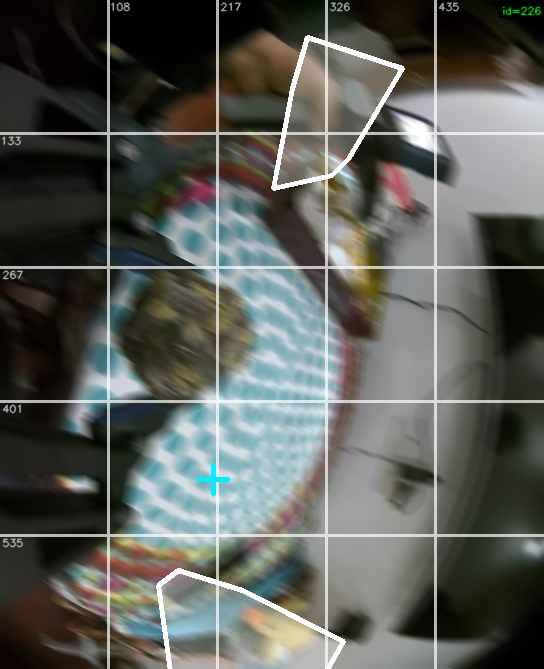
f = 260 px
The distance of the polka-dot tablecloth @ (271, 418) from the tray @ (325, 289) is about 20.9 centimetres.
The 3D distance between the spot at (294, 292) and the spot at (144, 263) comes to 29.4 centimetres.
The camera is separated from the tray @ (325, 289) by 38.5 centimetres.
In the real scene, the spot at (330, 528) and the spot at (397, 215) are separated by 83.3 centimetres, point to point.
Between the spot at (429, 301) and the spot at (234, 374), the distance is 53.4 centimetres.
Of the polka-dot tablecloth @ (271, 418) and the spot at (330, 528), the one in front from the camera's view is the polka-dot tablecloth @ (271, 418).
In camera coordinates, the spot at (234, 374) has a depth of 28.3 centimetres.
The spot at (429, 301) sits 53.7 centimetres from the camera.
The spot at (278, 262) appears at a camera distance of 33.2 centimetres.
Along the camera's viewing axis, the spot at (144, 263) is 8.3 centimetres out.
